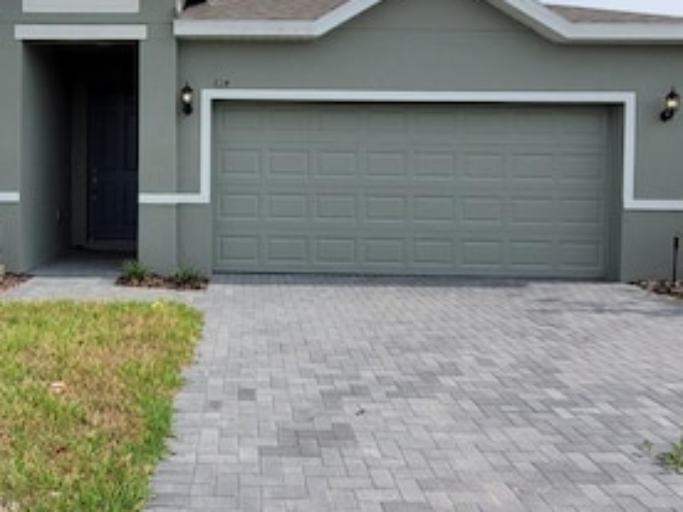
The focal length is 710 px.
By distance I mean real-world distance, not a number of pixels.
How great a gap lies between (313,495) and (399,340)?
325 centimetres

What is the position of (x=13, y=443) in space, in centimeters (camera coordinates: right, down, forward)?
(-180, 103, 370)

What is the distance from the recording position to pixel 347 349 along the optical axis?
6337mm

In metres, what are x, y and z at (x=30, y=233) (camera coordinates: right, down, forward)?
(-4.35, -0.31, 9.29)

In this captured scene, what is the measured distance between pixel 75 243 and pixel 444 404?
8778 millimetres

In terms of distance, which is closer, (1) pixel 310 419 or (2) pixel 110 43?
(1) pixel 310 419

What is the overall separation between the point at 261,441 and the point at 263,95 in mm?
6115

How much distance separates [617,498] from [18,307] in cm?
553

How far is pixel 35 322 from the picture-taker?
6.26 m

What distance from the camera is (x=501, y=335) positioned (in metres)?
7.16

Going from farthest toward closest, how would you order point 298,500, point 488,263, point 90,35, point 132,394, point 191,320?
1. point 488,263
2. point 90,35
3. point 191,320
4. point 132,394
5. point 298,500

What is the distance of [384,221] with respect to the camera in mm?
10001

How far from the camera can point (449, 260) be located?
10.2m

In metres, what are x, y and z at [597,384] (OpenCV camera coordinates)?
(1.83, 0.93, 5.81)

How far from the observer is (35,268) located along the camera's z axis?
372 inches

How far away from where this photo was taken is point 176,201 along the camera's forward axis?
9211 millimetres

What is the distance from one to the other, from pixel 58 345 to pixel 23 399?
126 cm

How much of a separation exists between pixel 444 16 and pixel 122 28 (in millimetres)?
4289

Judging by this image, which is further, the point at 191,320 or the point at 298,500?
the point at 191,320

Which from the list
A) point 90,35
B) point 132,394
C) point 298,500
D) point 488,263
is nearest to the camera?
point 298,500

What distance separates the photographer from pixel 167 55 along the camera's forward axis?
29.1 ft

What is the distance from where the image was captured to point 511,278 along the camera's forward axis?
33.7 ft

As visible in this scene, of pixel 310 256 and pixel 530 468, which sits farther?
pixel 310 256
